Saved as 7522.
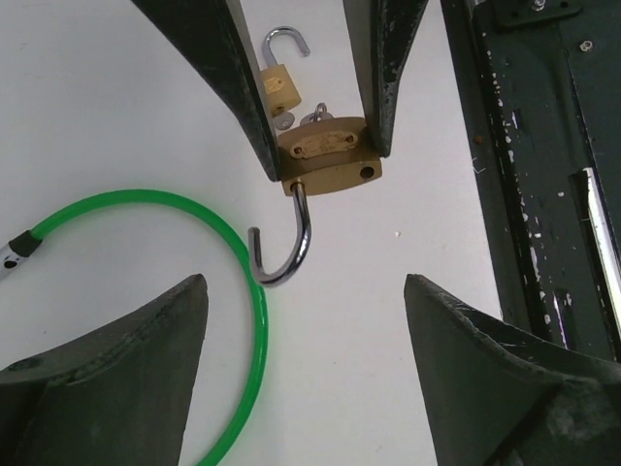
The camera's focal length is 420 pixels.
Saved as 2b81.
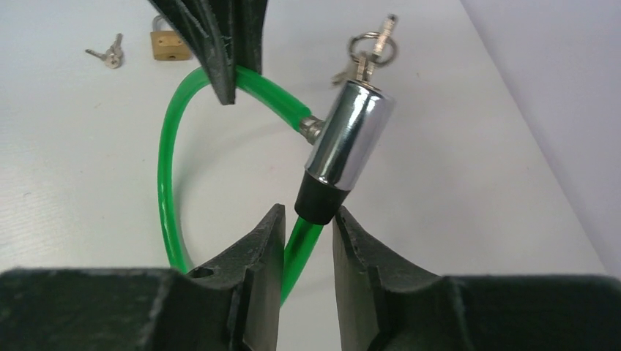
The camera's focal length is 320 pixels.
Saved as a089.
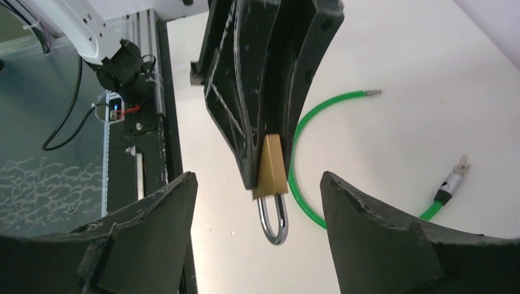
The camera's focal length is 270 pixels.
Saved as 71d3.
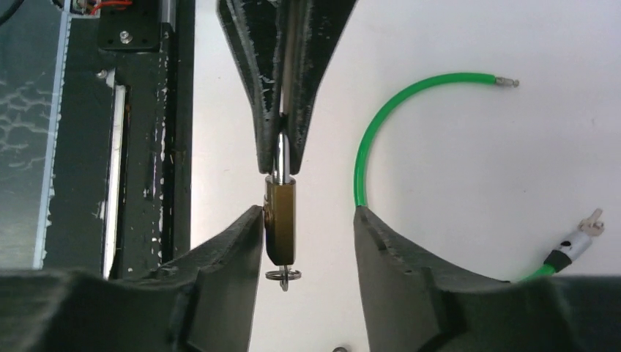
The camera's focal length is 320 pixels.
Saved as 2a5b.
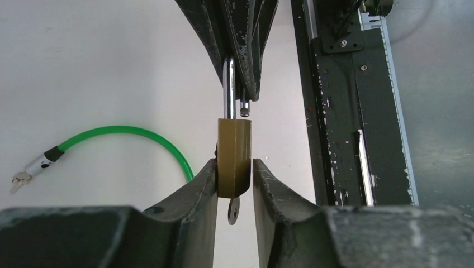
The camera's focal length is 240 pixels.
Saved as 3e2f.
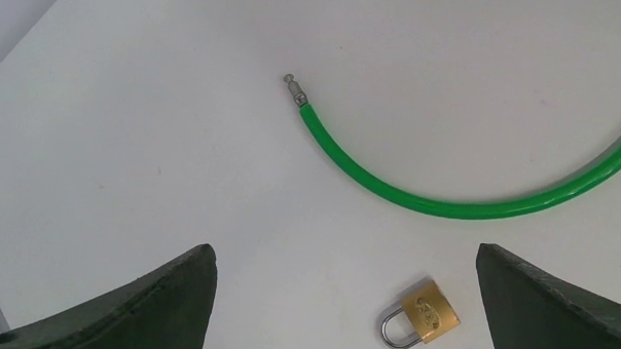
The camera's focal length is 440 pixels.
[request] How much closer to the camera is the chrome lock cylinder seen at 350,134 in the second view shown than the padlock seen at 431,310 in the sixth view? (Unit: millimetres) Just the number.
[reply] 213
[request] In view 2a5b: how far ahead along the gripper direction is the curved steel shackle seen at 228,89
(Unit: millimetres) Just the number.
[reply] 17
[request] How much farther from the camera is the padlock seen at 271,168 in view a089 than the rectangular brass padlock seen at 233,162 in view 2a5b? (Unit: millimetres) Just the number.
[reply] 48
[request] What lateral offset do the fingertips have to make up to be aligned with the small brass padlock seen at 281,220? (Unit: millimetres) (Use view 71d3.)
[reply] 10 left
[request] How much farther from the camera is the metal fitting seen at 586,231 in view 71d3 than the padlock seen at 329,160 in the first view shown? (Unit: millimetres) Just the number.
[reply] 224
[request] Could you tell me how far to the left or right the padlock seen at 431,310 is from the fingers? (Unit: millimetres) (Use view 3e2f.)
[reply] 60 right
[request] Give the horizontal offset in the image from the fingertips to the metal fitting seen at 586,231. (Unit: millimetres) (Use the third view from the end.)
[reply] 332 right
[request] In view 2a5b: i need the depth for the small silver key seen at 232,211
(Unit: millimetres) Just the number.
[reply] 136
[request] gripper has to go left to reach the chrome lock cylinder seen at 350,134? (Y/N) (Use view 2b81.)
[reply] N
